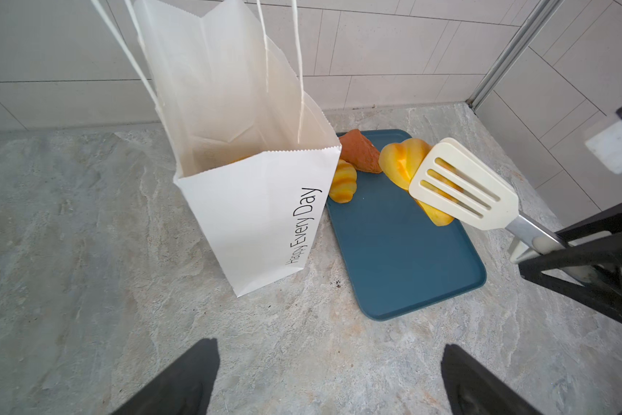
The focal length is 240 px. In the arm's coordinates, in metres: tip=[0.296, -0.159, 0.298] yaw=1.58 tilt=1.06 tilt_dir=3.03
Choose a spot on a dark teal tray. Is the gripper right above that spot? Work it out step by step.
Dark teal tray: at (401, 258)
Spot straight below the gripper: (285, 374)
Error right in the picture ~ 0.197 m
Error up in the picture ~ 0.167 m
Picture right, in the arm's axes = (cos(yaw), sin(yaw)) = (cos(1.58), sin(1.58)) = (-0.009, 1.000)
Picture up, in the arm's axes = (-sin(yaw), cos(yaw)) = (-1.000, -0.009)
Move = error right * picture right + error up * picture up = 0.197 * (-0.009, 1.000) + 0.167 * (-1.000, -0.009) = (-0.169, 0.195) m
New position = tip + move = (0.296, -0.159) + (-0.169, 0.195) = (0.127, 0.036) m
Length of the move = sqrt((-0.169)**2 + 0.195**2) = 0.258 m
Lined up (within 0.02 m)? 0.258 >= 0.02, so no
